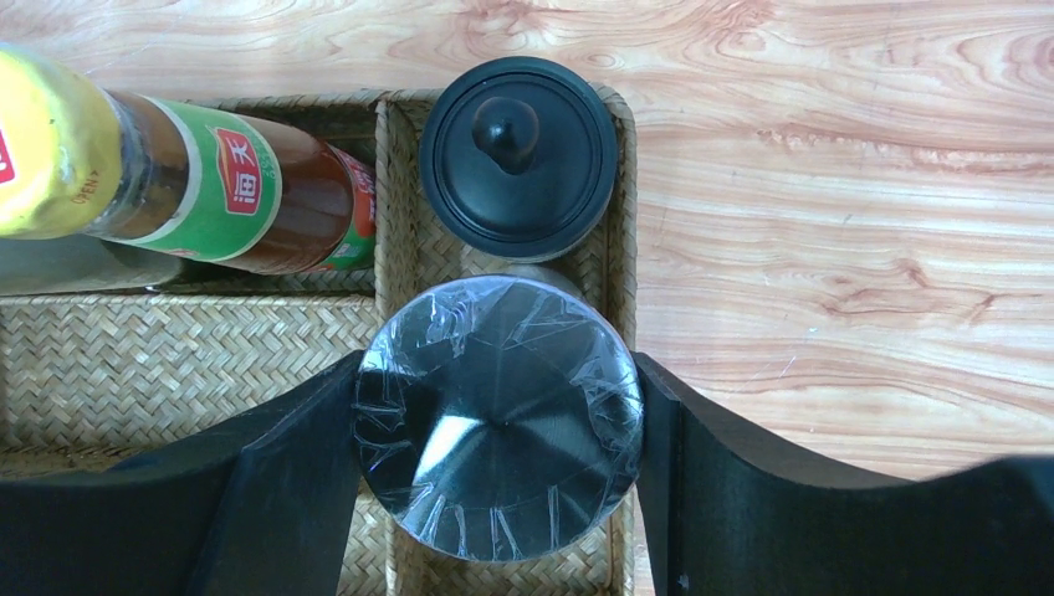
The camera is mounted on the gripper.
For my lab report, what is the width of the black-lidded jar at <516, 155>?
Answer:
60 millimeters
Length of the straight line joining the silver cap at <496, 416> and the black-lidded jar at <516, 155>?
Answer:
70 millimeters
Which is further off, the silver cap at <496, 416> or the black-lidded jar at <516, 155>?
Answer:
the black-lidded jar
